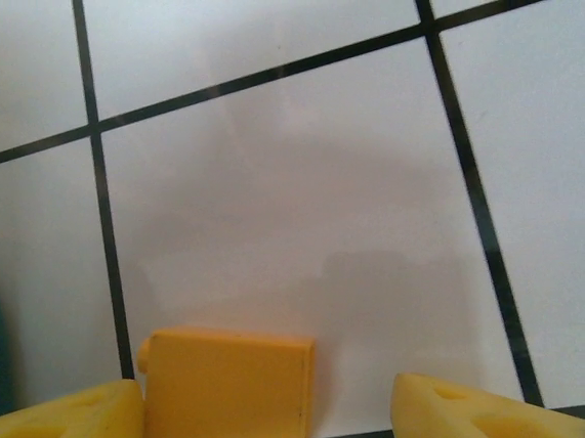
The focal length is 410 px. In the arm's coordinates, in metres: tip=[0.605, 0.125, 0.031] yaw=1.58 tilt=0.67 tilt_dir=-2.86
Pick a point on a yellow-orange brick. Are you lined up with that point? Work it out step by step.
Yellow-orange brick: at (227, 404)
Where the gripper would land, going straight down: (265, 399)
Error right in the image ≈ -0.009 m
Error up in the image ≈ -0.001 m
Image right, in the arm's axes = (cos(yaw), sin(yaw)) = (cos(1.58), sin(1.58)) = (-0.009, 1.000)
Image up, in the arm's axes = (-sin(yaw), cos(yaw)) = (-1.000, -0.009)
Move = error right × image right + error up × image up = -0.009 × (-0.009, 1.000) + (-0.001) × (-1.000, -0.009) = (0.001, -0.009) m
New position = tip + move = (0.605, 0.125) + (0.001, -0.009) = (0.606, 0.116) m
Length of the move = √(0.001² + (-0.009)²) = 0.009 m
Lined up (within 0.02 m)? 0.009 < 0.02, so yes
